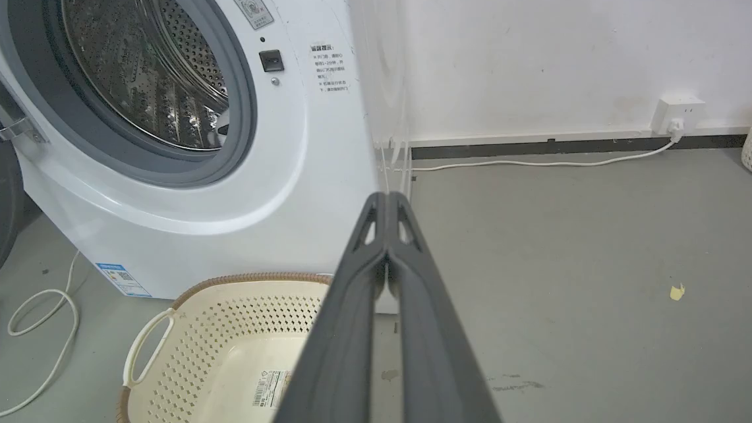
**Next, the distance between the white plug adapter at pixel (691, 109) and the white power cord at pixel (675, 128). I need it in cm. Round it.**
Around 5cm.

